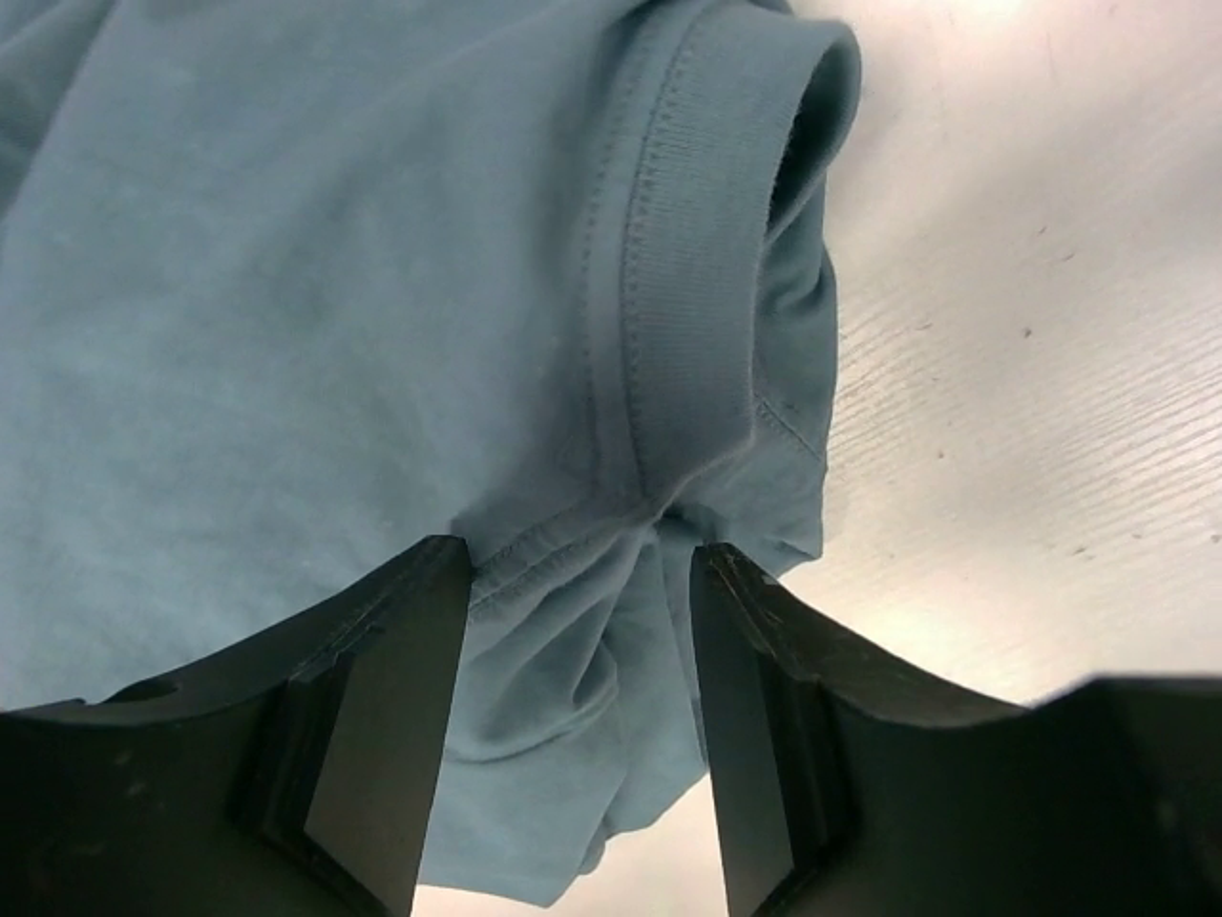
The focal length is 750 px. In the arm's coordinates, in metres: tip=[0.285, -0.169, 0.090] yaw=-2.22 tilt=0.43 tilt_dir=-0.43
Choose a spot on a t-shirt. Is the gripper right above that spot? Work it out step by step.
T-shirt: at (371, 276)
Where the gripper would land: (576, 555)
Gap right in the image ≈ -0.038 m
Gap up in the image ≈ 0.053 m
Image right, in the arm's axes = (cos(yaw), sin(yaw)) = (cos(-2.22), sin(-2.22)) = (-0.605, -0.797)
Image up, in the arm's axes = (-sin(yaw), cos(yaw)) = (0.797, -0.605)
Move = gap right × image right + gap up × image up = -0.038 × (-0.605, -0.797) + 0.053 × (0.797, -0.605) = (0.065, -0.002) m
New position = tip + move = (0.285, -0.169) + (0.065, -0.002) = (0.350, -0.171) m
Distance to move = √(0.065² + (-0.002)²) = 0.065 m
Lined up (within 0.02 m)? 0.065 ≥ 0.02, so no
